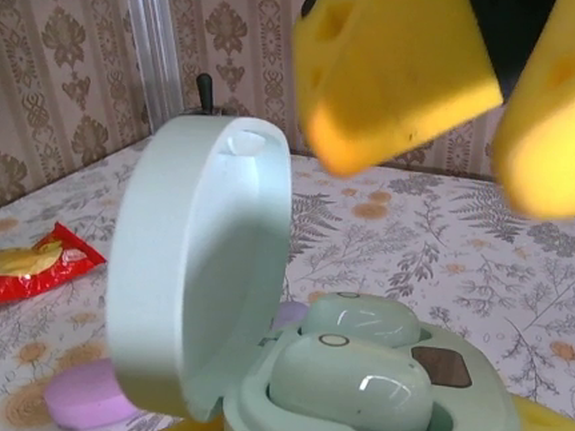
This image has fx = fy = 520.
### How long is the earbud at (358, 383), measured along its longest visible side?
About 2.1 cm.

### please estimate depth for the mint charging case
The camera is 5.1 cm from the mint charging case.

